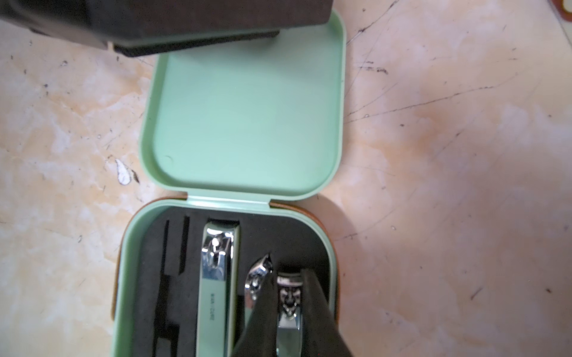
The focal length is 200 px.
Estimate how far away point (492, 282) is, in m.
0.103
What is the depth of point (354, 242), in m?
0.111
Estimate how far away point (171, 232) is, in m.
0.107
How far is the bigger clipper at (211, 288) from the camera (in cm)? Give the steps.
Actual size ~ 1.8 cm
Edge pixels: (199, 288), (233, 290)
Size in pixels = sqrt((233 - 199)**2 + (290 - 288)**2) = 34 px
Distance from the camera = focal length * actual size / size in pixels = 200 * 1.8 / 34 = 10.6 cm
